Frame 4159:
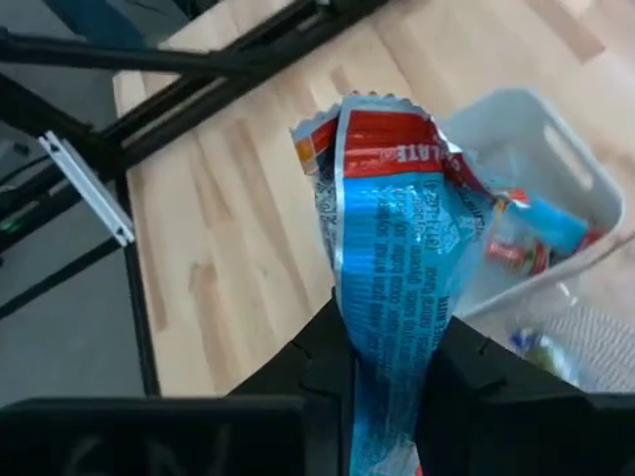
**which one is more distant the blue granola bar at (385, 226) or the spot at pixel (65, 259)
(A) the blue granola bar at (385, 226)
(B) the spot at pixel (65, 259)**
B

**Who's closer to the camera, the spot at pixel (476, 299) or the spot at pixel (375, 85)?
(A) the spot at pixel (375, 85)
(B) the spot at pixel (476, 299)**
B

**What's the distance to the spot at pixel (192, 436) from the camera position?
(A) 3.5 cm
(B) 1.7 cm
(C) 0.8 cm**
A

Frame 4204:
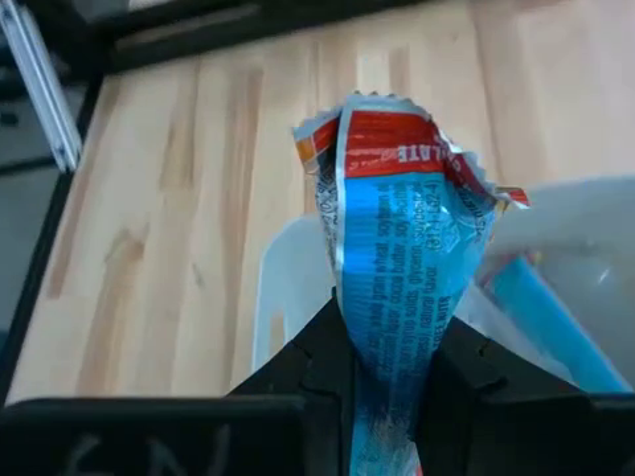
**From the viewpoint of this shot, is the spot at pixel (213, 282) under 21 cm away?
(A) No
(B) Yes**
A

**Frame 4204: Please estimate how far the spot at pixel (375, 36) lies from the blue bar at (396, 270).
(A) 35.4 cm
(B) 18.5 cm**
A

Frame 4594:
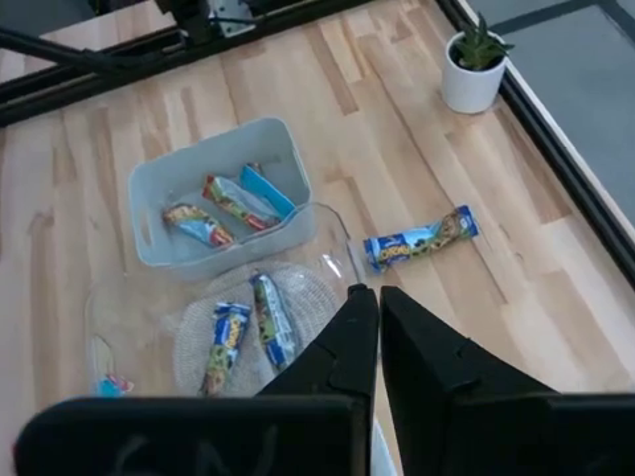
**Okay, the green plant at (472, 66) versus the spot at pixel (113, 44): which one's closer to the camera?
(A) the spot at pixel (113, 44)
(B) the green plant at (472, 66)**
B

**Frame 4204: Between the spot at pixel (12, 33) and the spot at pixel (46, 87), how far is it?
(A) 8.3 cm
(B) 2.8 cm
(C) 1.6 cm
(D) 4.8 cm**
D

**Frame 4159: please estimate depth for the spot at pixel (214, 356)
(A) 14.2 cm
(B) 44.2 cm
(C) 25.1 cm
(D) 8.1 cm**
B

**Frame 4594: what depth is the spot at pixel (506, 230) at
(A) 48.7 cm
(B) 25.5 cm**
A

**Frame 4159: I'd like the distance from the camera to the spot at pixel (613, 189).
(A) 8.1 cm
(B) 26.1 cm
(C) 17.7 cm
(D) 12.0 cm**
B

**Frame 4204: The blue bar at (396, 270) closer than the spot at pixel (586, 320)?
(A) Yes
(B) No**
A

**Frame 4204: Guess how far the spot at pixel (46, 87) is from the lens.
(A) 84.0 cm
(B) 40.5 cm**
B

